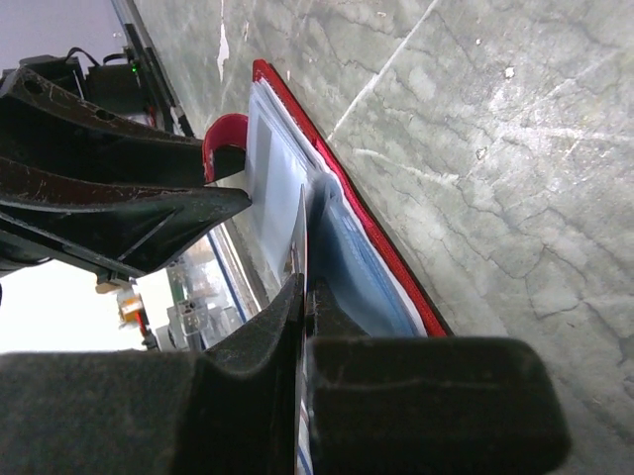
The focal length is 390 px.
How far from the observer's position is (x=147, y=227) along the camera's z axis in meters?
0.21

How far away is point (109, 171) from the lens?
23.0cm

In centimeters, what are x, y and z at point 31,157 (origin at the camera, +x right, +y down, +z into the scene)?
(-14.9, -3.9, 19.6)

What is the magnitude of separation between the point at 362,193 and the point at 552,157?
0.231 feet

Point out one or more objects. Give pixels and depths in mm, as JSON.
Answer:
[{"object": "bluish sleeves", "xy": [357, 267], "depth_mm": 136}]

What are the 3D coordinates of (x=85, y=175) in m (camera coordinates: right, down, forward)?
(-0.135, -0.033, 0.219)

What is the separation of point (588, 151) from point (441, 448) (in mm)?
65

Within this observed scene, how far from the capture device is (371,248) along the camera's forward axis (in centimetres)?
13.2

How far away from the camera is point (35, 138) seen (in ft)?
0.66

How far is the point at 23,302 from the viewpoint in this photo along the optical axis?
2.61m

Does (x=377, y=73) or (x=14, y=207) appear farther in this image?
(x=14, y=207)

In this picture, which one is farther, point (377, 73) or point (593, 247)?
point (377, 73)

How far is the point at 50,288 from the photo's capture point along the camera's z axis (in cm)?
272.8

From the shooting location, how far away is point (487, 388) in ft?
0.10

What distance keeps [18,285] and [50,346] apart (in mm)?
508

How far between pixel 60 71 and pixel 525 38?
49.7 cm

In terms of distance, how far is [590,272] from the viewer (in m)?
0.07

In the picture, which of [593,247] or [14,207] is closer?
[593,247]
